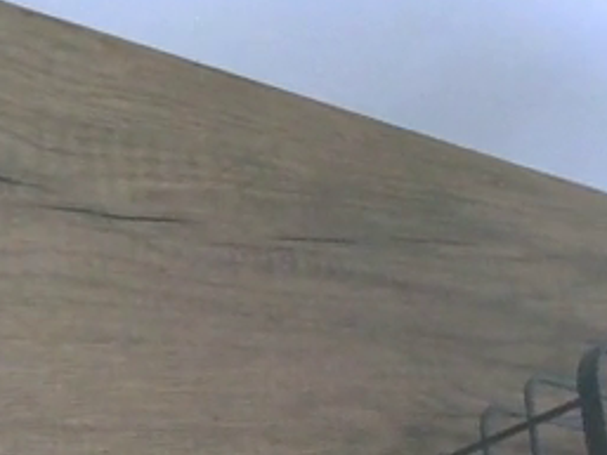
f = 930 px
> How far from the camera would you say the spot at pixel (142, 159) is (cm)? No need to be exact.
It's 41 centimetres away.
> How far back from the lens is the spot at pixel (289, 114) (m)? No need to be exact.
Its depth is about 0.49 metres.
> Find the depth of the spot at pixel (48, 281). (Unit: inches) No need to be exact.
Approximately 14 inches.
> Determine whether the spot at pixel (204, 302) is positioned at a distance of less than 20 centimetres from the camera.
No
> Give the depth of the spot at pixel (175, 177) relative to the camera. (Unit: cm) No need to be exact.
Depth: 42 centimetres.
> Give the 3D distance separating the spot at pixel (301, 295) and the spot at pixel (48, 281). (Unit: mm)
Straight line: 132 millimetres.
